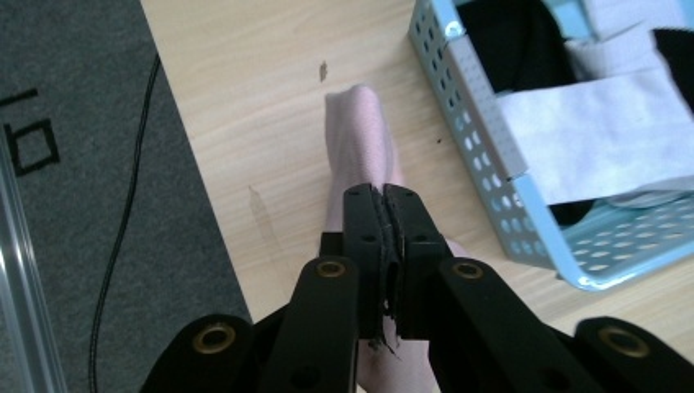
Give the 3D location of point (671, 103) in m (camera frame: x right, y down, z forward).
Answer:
(0.210, -0.060, 0.229)

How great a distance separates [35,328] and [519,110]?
1.080 metres

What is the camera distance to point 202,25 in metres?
0.274

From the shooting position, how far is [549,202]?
0.248 metres

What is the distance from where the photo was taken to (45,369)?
2.641 ft

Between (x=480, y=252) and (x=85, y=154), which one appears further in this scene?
(x=85, y=154)

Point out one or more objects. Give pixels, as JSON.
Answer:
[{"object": "pink sock", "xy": [360, 140]}]

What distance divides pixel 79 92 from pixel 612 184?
1.130 metres

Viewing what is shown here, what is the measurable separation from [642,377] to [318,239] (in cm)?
21.4

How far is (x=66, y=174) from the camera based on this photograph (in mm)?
881

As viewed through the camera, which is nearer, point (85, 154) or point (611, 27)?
point (611, 27)

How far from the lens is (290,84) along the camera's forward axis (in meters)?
0.269

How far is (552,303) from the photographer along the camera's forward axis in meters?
0.252

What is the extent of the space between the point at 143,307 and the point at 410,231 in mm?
945

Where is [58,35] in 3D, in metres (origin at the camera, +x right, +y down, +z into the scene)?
(-0.761, -0.425, 0.928)

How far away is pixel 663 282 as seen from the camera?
25.6 centimetres

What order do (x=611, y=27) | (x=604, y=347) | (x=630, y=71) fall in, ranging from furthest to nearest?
(x=611, y=27)
(x=630, y=71)
(x=604, y=347)

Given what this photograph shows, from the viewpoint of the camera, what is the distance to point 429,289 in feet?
0.262
